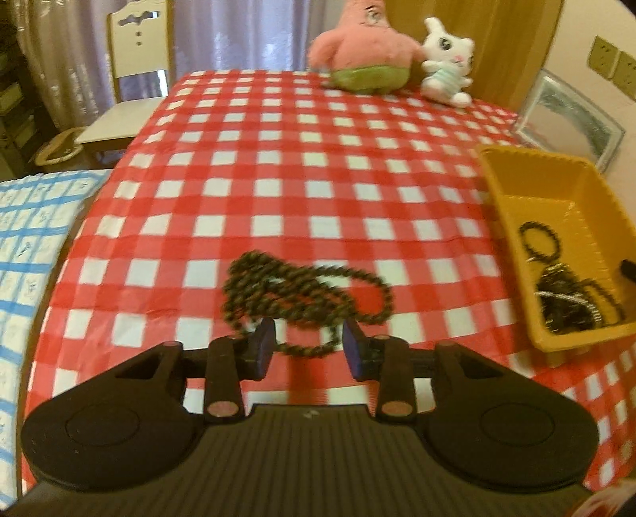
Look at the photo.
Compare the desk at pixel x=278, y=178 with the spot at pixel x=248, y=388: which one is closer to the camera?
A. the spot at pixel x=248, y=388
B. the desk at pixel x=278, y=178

A

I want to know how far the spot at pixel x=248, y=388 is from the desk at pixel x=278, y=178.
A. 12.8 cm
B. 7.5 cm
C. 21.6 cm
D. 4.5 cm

C

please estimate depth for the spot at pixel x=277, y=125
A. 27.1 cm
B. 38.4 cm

B

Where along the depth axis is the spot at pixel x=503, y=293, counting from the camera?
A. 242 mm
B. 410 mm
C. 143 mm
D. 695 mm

A

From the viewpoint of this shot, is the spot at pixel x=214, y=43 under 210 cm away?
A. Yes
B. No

A

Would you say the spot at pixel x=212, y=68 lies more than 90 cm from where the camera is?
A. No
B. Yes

B

